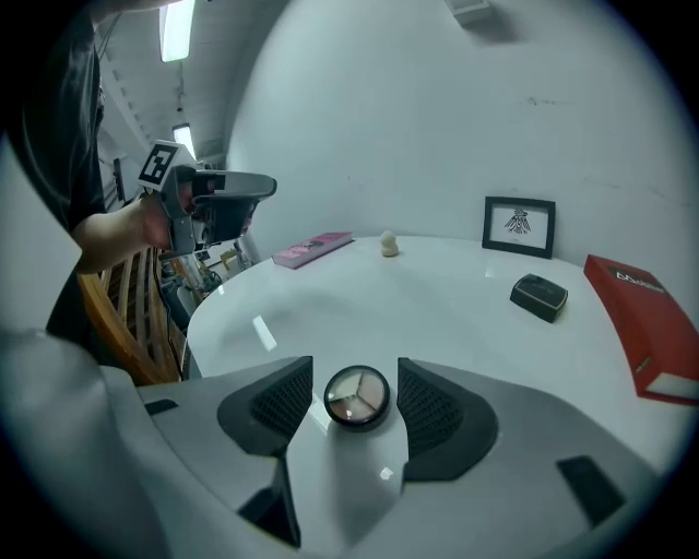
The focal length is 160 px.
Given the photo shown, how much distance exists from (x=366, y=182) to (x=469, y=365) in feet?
1.87

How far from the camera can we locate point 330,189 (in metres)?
0.66

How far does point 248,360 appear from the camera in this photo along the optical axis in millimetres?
177

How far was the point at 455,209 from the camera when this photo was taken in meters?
0.35

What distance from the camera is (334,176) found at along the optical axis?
60.1 cm

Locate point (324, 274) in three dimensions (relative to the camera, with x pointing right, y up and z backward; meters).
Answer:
(-0.053, 0.011, -0.355)

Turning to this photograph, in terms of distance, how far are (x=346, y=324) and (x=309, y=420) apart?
11.5cm

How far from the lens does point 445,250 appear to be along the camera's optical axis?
0.34 meters

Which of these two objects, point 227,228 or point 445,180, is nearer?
point 227,228

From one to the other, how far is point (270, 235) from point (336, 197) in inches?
49.70

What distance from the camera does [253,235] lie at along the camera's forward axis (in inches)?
91.53

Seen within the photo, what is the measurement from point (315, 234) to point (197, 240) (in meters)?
0.75

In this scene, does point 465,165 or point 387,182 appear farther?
point 387,182

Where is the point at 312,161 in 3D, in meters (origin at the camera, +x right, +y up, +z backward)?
(-0.165, 0.540, -0.648)

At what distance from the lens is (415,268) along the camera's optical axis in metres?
0.29

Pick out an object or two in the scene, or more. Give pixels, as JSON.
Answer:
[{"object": "ceiling strip light", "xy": [176, 31]}]

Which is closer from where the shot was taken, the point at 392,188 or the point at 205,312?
the point at 205,312

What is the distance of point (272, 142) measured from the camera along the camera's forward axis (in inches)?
32.48
